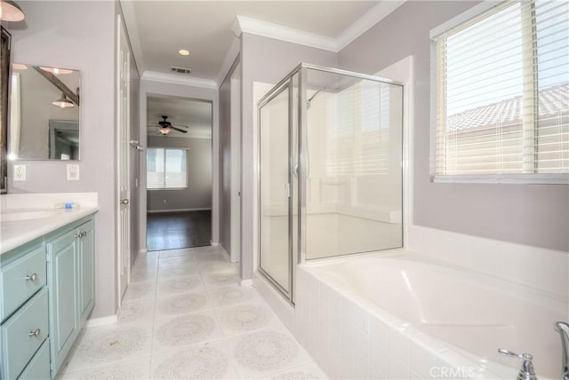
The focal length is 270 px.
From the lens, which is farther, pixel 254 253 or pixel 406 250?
pixel 254 253

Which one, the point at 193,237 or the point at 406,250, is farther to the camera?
the point at 193,237

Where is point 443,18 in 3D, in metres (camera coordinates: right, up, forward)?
(1.08, 1.17, 1.84)

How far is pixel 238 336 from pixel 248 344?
0.39ft

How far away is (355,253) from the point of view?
2.08 m

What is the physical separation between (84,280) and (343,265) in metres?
1.65

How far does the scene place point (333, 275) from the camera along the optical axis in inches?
63.1

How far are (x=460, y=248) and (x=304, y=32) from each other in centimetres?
246

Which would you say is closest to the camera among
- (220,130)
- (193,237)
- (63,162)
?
(63,162)

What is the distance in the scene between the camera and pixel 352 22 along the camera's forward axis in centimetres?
261

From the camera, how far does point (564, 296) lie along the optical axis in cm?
130

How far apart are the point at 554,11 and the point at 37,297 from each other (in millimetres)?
2726

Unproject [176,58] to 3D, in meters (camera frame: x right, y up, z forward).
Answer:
(-1.34, 1.64, 3.38)

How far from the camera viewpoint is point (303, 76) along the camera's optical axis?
6.40 ft

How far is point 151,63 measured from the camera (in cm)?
352

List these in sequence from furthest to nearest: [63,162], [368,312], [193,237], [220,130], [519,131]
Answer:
1. [193,237]
2. [220,130]
3. [63,162]
4. [519,131]
5. [368,312]

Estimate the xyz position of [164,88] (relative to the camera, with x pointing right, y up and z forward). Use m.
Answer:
(-1.75, 1.49, 3.97)

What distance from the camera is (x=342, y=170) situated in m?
2.66

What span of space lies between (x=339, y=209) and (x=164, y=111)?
5103 millimetres

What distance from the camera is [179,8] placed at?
2.39 meters

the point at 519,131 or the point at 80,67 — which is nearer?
the point at 519,131

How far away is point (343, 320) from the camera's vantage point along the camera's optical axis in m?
1.31

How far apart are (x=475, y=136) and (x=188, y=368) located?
7.31 ft
